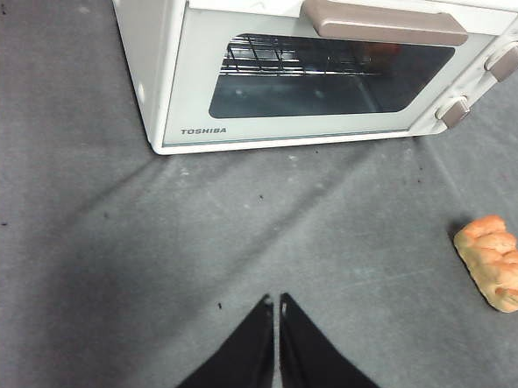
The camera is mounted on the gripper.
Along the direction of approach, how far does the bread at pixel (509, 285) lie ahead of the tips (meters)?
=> 0.246 m
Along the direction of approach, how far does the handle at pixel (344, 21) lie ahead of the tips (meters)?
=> 0.162 m
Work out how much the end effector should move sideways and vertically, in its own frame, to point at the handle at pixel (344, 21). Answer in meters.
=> right 0.042 m; up 0.095 m
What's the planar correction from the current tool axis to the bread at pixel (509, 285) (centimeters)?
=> right 24.0 cm; down 14.5 cm
